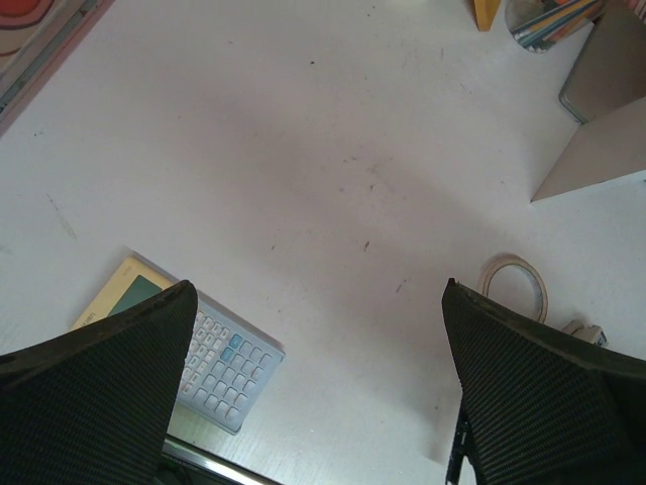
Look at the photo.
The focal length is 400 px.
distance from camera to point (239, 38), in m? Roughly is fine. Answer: That's 0.40 m.
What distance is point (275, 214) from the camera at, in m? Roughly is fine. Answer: It's 0.39 m away.
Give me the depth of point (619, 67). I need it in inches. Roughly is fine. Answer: Maybe 22 in.
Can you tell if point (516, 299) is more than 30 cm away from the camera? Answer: yes
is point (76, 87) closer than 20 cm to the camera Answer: no
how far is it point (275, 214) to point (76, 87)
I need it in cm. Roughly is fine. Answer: roughly 21 cm
